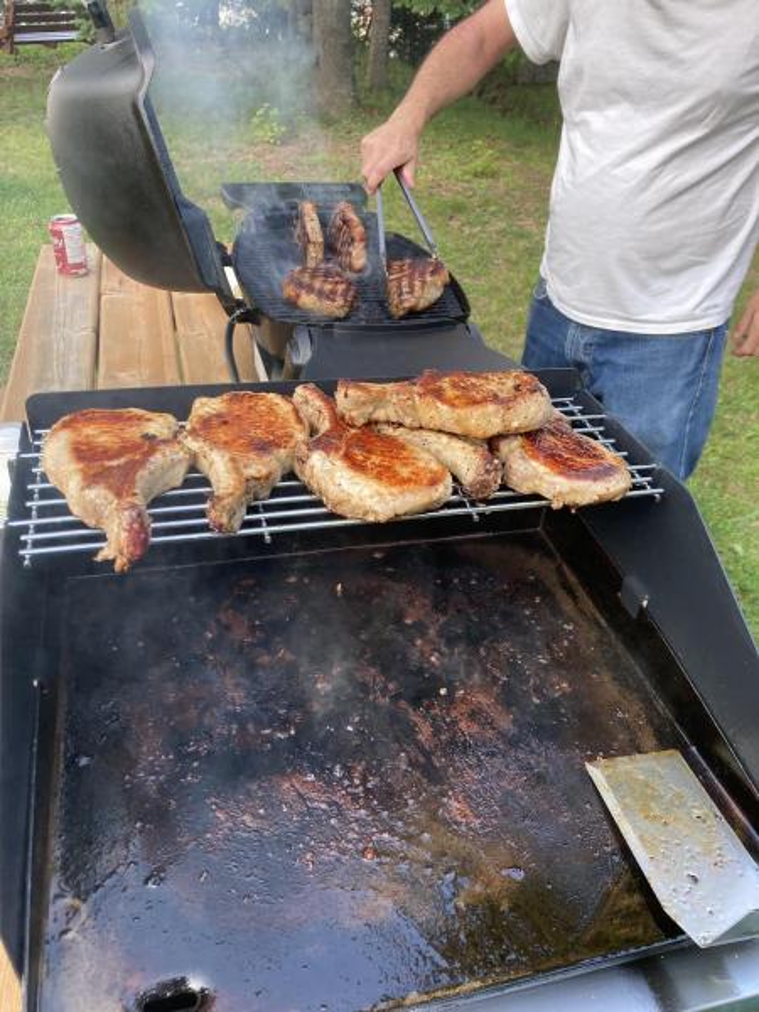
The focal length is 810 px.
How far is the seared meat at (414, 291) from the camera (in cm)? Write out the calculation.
Edges: (386, 282), (449, 282)
True span ≈ 8.1 cm
Apparent span = 449 - 386 = 63 px
Depth = focal length · true span / apparent span = 810 · 8.1 / 63 = 104.1 cm
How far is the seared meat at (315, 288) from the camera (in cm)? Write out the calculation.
Edges: (283, 291), (356, 291)
True span ≈ 9.3 cm
Apparent span = 356 - 283 = 73 px
Depth = focal length · true span / apparent span = 810 · 9.3 / 73 = 103.2 cm
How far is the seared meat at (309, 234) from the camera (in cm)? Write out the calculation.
Edges: (303, 201), (317, 265)
True span ≈ 9.8 cm
Apparent span = √((317 - 303)² + (265 - 201)²) = 66 px
Depth = focal length · true span / apparent span = 810 · 9.8 / 66 = 120.3 cm
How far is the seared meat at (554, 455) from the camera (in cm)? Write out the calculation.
Edges: (499, 463), (627, 463)
True span ≈ 11.8 cm
Apparent span = 627 - 499 = 128 px
Depth = focal length · true span / apparent span = 810 · 11.8 / 128 = 74.7 cm
